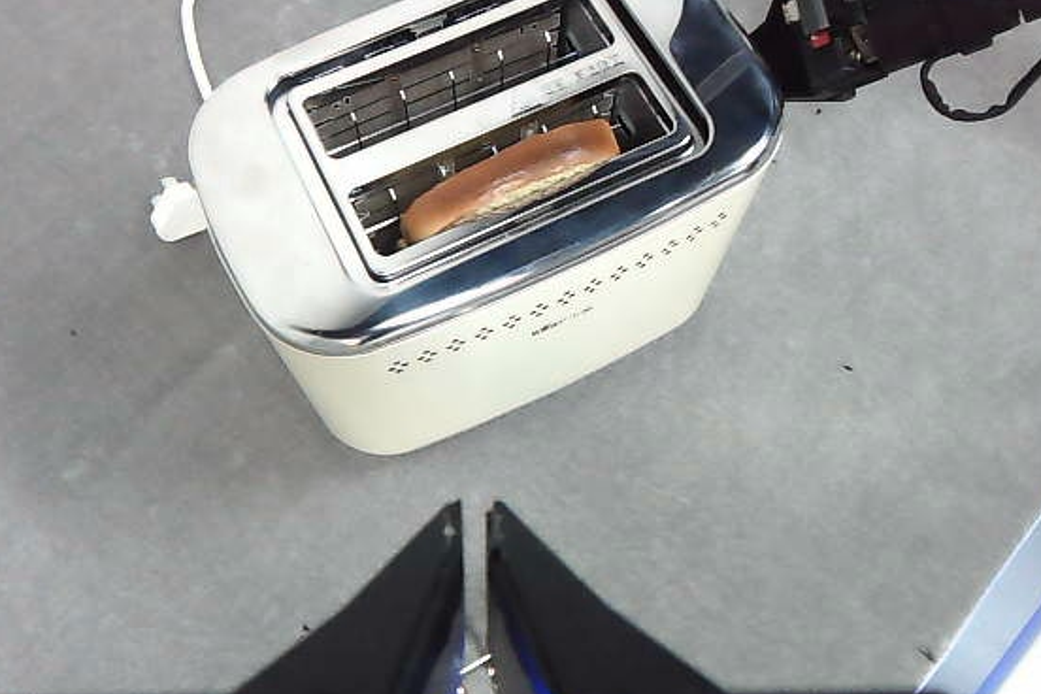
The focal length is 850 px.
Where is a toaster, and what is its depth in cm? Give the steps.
Position in the image: (479, 338)
Endpoints: (222, 260), (724, 9)
Apparent span = √((724 − 222)² + (260 − 9)²) = 561 px
True span ≈ 25.2 cm
Distance from the camera = focal length × true span / apparent span = 850 × 25.2 / 561 = 38.2 cm
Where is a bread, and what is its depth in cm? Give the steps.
Position in the image: (515, 181)
Endpoints: (401, 228), (613, 133)
Apparent span = √((613 − 401)² + (228 − 133)²) = 232 px
True span ≈ 10.0 cm
Distance from the camera = focal length × true span / apparent span = 850 × 10.0 / 232 = 36.6 cm
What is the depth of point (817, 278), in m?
0.54
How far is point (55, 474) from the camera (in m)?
0.51
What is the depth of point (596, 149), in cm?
36.3
